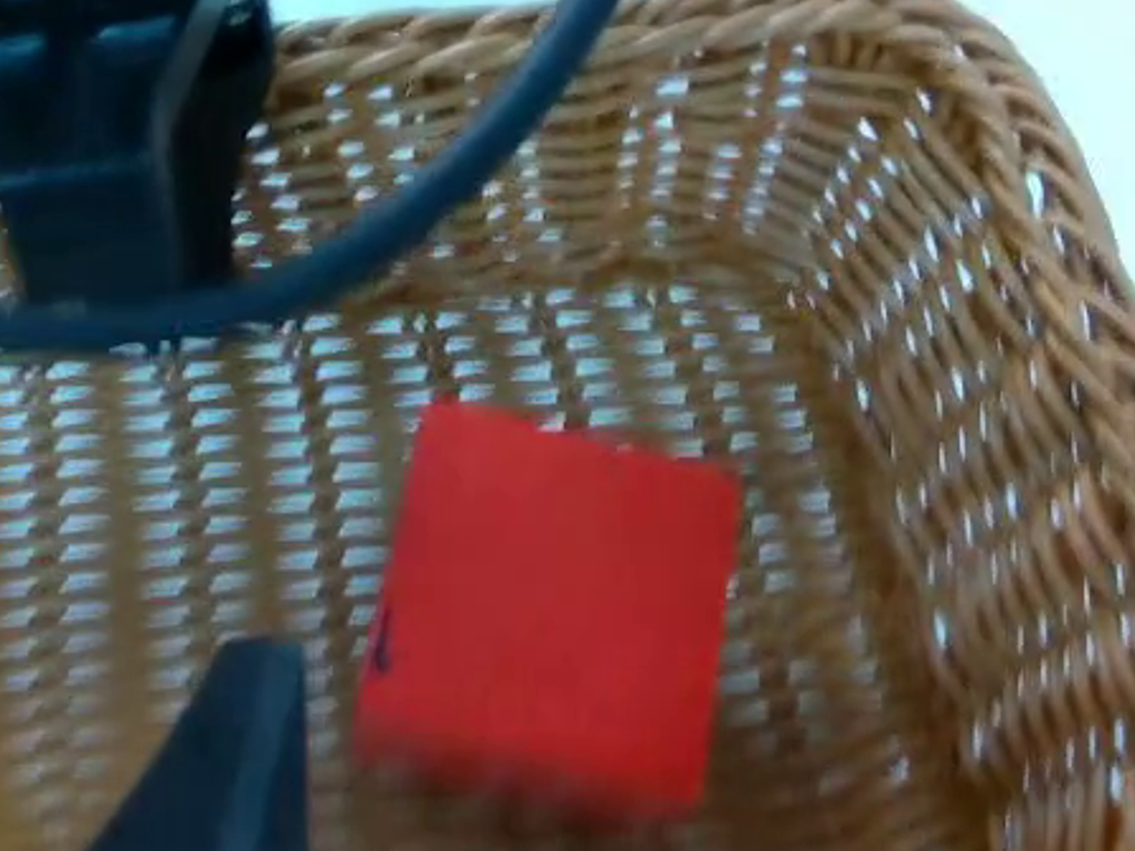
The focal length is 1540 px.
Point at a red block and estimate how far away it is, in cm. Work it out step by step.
Pixel: (542, 661)
Edge pixels: (520, 790), (591, 441)
Size in the image = sqrt((591 - 520)**2 + (790 - 441)**2) = 356 px
Real size ~ 5.1 cm
Depth = focal length * real size / size in the image = 1540 * 5.1 / 356 = 22.1 cm
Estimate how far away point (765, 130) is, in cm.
27.8
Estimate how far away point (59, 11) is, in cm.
20.6
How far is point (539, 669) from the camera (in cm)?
21.7
